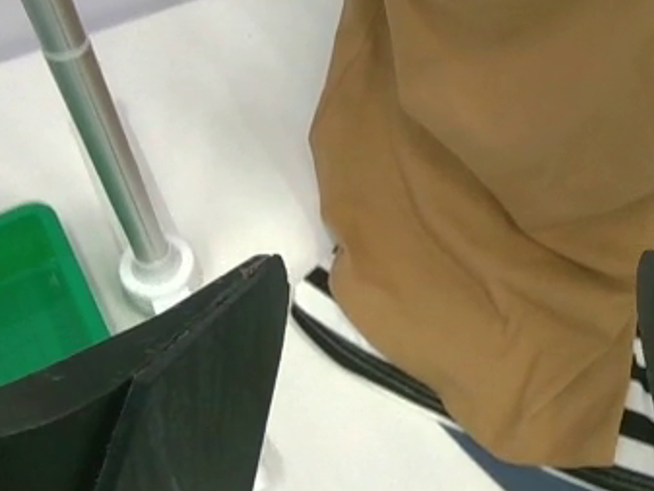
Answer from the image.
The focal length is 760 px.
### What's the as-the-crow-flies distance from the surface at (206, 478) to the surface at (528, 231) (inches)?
The distance is about 17.3 inches.

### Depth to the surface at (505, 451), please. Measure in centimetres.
Its depth is about 52.4 centimetres.

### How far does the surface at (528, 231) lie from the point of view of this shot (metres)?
It's roughly 0.520 metres from the lens.

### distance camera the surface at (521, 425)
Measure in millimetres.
Approximately 514 millimetres.

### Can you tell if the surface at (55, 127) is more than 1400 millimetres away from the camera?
no

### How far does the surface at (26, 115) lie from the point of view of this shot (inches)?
The surface at (26, 115) sits about 28.4 inches away.

